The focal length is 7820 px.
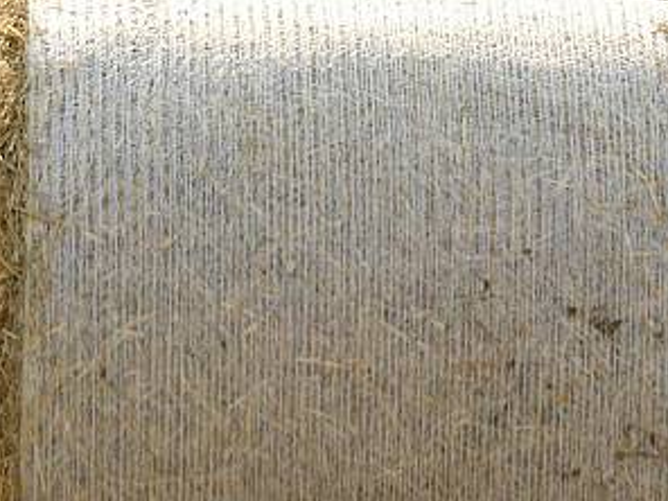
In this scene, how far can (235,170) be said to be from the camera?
45.7 ft

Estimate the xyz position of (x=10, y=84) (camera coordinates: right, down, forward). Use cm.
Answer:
(-59, -30, 1418)

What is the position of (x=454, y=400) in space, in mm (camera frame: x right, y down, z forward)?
(213, 265, 13796)

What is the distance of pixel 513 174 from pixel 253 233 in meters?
0.50

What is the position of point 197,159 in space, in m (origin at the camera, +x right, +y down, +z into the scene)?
(-0.24, -0.16, 13.97)

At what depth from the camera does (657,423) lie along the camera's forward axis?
1393 cm

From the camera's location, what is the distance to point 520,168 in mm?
14010

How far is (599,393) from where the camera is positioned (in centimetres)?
1389

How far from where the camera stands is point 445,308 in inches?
544

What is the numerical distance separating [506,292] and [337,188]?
0.36m

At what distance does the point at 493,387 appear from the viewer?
13804 mm

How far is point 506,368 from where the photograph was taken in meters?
13.8

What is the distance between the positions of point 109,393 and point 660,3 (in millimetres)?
1618

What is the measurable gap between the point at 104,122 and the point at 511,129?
73 cm

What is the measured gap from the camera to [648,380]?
1392cm

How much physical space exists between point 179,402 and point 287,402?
0.63 feet

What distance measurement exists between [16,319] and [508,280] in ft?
2.87

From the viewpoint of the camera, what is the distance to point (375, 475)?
45.2 ft
